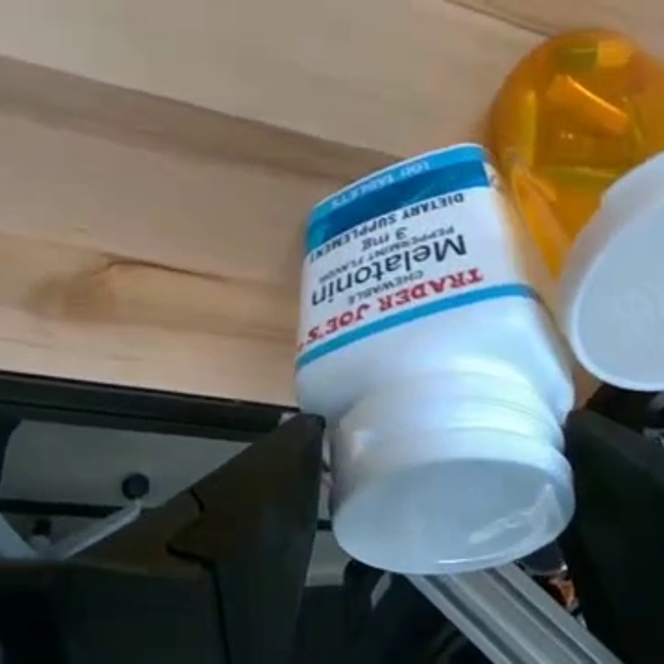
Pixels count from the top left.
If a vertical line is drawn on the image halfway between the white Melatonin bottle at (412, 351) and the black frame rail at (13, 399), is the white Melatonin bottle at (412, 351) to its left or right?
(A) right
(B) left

A

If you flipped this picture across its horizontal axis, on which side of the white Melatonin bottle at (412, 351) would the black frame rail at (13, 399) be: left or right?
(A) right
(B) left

B

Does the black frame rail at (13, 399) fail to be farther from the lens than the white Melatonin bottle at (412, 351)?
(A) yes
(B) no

B

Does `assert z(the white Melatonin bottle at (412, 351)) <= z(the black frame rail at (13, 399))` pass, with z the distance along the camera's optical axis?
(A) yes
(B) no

A

